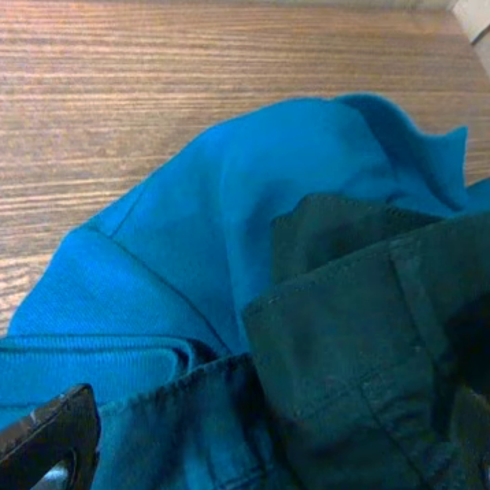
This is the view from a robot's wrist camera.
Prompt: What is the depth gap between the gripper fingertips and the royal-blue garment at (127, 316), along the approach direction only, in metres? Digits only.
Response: 0.06

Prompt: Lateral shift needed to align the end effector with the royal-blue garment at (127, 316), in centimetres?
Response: left 6

